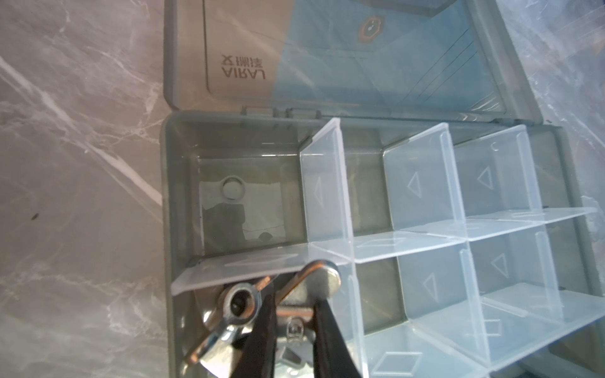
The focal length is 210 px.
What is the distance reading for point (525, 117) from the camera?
0.185m

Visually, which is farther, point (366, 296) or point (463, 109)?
point (463, 109)

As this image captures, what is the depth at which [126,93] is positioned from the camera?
0.128 meters

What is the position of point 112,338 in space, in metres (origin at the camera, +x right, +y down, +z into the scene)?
(-0.096, 0.076, 0.112)

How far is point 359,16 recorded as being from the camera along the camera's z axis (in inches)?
7.44

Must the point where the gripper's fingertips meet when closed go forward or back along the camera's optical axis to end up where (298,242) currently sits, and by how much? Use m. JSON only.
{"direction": "forward", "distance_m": 0.052}

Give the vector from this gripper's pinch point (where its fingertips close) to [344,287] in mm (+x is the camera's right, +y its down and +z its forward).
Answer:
(24, -6, 5)

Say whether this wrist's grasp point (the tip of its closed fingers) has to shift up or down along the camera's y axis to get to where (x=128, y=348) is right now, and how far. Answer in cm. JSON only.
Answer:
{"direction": "down", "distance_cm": 3.1}

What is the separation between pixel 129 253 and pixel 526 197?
0.255 meters

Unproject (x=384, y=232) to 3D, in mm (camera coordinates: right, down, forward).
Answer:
(69, 34, 163)

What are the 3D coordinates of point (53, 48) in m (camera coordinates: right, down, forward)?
(-0.136, -0.072, 0.119)

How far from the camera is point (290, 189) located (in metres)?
0.148

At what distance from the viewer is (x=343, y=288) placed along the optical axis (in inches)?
3.97

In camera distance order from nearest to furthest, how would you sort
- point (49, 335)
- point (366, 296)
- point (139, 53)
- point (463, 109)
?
point (49, 335) → point (139, 53) → point (366, 296) → point (463, 109)

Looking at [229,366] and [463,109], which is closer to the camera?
[229,366]

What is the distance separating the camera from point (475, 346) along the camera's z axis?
0.372 ft

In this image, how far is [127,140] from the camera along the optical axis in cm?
12.5

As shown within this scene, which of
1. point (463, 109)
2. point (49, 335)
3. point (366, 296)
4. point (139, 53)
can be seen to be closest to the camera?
point (49, 335)

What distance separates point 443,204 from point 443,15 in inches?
8.45

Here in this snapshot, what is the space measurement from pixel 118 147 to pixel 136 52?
0.058 meters

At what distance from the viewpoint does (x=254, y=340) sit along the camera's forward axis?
0.210ft

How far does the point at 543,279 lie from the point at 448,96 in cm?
15.8

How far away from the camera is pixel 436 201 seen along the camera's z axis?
0.131 meters

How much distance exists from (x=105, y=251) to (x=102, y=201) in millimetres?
26

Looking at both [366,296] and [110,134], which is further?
[366,296]

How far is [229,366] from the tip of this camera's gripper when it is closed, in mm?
53

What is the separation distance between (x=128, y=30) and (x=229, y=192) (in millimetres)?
113
